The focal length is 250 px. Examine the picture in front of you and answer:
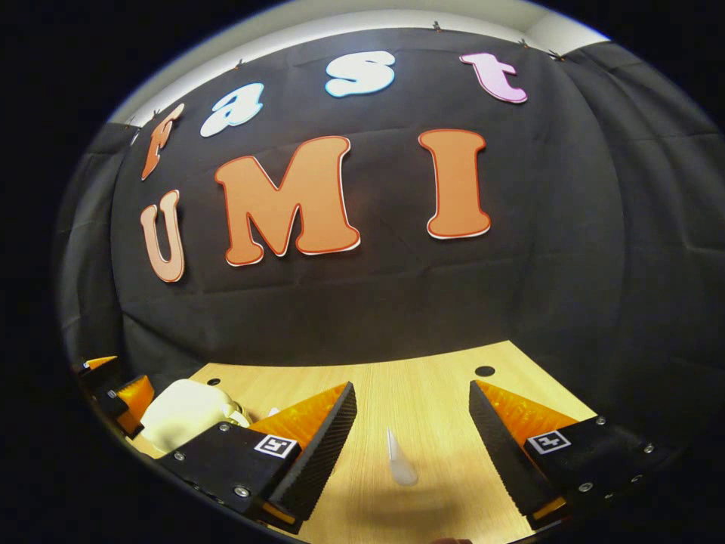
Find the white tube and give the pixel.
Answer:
[399, 459]

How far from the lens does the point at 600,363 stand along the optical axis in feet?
1.362

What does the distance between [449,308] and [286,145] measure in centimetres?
62.4

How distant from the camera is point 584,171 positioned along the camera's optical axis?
39.7 centimetres

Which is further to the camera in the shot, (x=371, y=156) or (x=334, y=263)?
(x=334, y=263)

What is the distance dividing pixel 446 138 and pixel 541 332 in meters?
0.688

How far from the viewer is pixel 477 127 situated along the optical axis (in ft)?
1.510

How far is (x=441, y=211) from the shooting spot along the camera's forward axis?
1.722ft

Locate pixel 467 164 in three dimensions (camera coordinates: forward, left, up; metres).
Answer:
(0.488, -0.236, 0.295)

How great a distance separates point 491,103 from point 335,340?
861 mm

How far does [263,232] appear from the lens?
55.3 cm

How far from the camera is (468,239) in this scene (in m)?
0.543

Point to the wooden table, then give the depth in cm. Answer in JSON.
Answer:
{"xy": [418, 394], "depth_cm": 47.8}

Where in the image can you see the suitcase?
(184, 416)

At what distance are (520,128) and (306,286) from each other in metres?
0.758

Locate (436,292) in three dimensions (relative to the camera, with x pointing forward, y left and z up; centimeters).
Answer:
(58.9, -18.6, -5.9)

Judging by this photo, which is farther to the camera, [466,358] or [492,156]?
[466,358]

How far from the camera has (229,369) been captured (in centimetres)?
68.8

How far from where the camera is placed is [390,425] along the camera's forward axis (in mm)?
391
